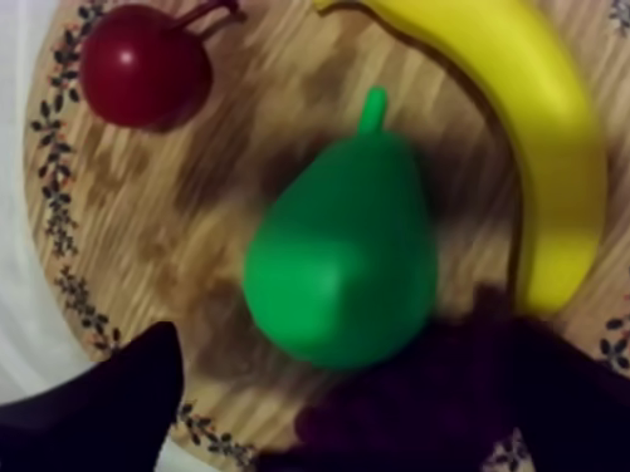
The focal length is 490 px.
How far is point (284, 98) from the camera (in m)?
0.20
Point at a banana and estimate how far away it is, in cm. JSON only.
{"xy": [550, 151], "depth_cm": 14.7}
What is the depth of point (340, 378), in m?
0.22
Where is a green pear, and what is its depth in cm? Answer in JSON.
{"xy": [343, 257], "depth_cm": 14.7}
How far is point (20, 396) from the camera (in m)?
0.30
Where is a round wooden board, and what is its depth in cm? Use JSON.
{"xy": [136, 226], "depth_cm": 22.6}
